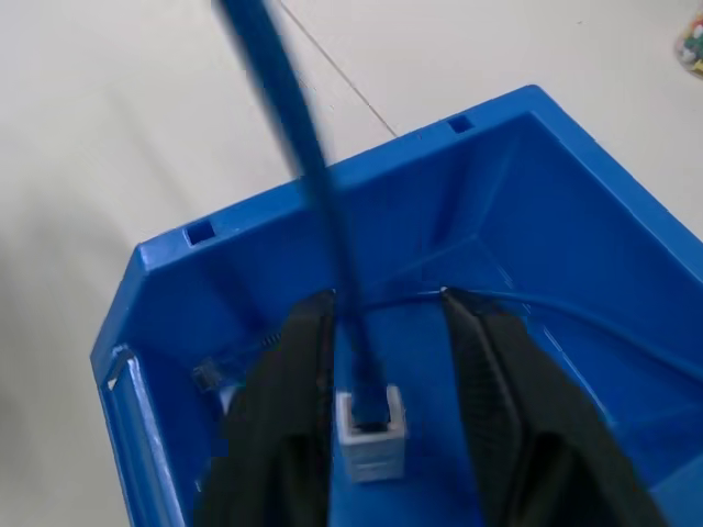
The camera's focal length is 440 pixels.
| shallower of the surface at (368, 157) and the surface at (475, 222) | The surface at (368, 157) |
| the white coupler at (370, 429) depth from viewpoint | 109 millimetres |
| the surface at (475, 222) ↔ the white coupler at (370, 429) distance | 110 millimetres |
